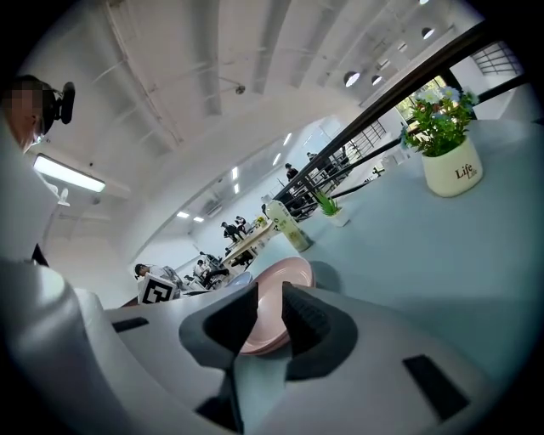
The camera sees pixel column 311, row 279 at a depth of 0.21 metres.
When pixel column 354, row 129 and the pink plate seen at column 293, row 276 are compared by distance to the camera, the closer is the pink plate seen at column 293, row 276.
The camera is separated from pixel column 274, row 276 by 0.35 metres.
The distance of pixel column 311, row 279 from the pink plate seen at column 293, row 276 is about 0.09 metres.
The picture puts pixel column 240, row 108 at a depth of 2.73 metres.
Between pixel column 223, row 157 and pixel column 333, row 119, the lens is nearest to pixel column 223, row 157.
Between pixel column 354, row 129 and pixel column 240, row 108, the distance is 3.51 metres.
